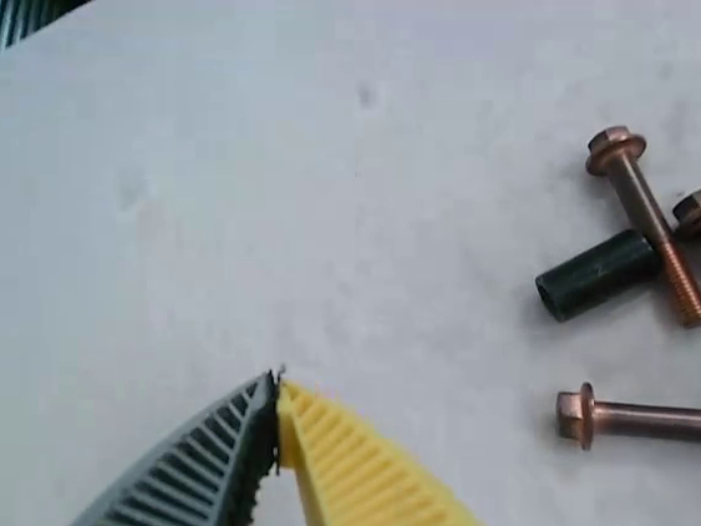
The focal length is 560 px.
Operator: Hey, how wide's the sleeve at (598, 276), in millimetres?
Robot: 18 mm
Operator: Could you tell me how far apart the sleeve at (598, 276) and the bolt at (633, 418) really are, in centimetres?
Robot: 4.7 cm
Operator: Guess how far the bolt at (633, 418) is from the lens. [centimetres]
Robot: 17.6 cm
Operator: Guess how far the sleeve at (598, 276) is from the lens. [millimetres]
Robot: 191 mm
